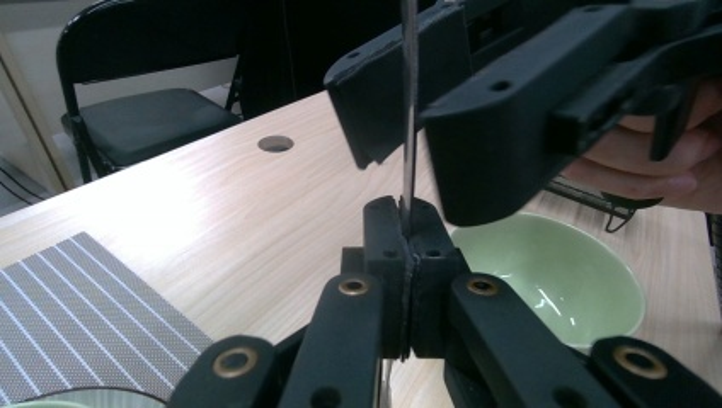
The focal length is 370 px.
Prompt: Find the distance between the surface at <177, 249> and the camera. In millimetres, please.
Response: 342 mm.

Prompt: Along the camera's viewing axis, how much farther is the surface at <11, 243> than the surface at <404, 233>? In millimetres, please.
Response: 226 mm.

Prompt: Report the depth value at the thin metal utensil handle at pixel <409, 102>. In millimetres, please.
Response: 81 mm.

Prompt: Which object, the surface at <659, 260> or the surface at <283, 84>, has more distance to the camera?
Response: The surface at <283, 84>.

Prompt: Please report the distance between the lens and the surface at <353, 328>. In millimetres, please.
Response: 71 mm.

